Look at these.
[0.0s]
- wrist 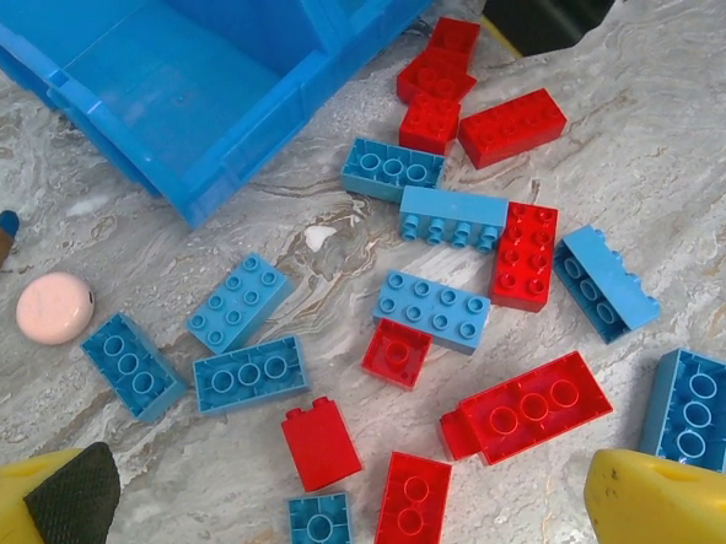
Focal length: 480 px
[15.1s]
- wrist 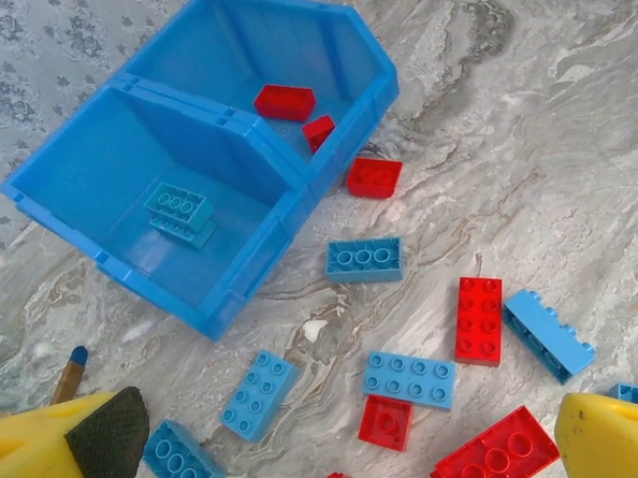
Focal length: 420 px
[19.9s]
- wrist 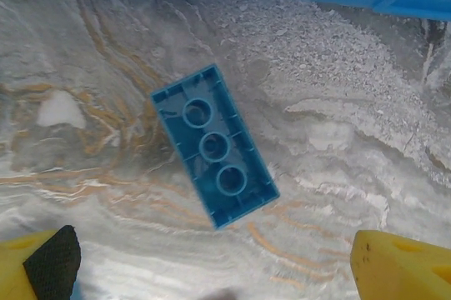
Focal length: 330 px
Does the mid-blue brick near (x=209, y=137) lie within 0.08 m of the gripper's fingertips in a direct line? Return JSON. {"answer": true}
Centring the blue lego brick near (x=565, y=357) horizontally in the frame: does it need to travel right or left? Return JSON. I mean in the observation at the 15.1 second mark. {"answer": "left"}
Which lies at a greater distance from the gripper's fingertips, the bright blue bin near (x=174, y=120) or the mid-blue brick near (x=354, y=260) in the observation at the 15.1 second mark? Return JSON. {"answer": "bright blue bin"}
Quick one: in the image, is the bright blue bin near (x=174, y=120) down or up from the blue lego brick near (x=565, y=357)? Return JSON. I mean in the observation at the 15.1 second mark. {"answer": "up"}
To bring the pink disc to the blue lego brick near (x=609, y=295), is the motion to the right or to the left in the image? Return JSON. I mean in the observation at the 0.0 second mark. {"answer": "right"}
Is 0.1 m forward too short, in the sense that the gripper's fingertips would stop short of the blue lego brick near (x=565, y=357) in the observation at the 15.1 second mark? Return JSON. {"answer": true}
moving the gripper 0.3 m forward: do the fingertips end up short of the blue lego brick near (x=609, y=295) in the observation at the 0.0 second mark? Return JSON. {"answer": false}
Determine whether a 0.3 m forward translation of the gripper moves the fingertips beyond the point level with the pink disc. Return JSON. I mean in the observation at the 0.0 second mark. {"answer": true}
